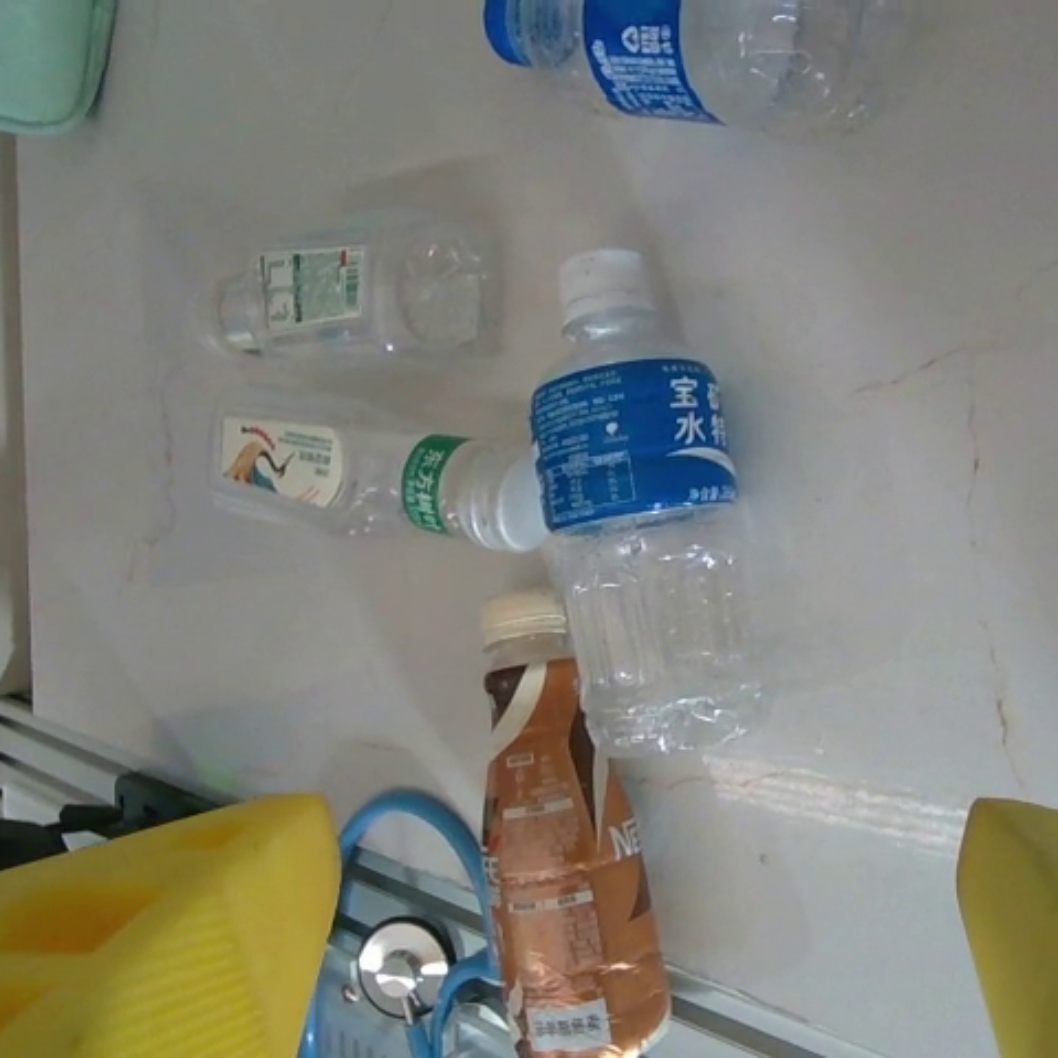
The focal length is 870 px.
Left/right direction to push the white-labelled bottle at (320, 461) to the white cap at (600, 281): right.
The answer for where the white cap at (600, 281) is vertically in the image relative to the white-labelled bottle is up.
